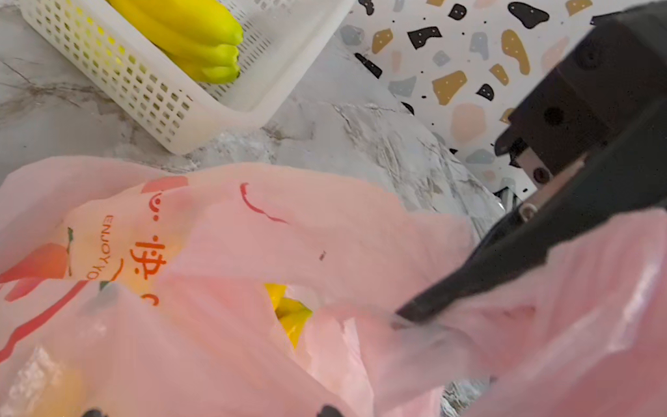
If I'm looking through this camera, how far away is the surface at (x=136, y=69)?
around 30.0 centimeters

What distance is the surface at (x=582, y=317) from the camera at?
around 10.2 centimeters

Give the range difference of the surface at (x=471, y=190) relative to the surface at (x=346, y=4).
around 22.3 centimeters

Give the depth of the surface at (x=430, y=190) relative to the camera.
around 64.6 centimeters

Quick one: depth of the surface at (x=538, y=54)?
around 69.6 centimeters

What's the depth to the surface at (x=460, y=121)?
around 77.1 centimeters

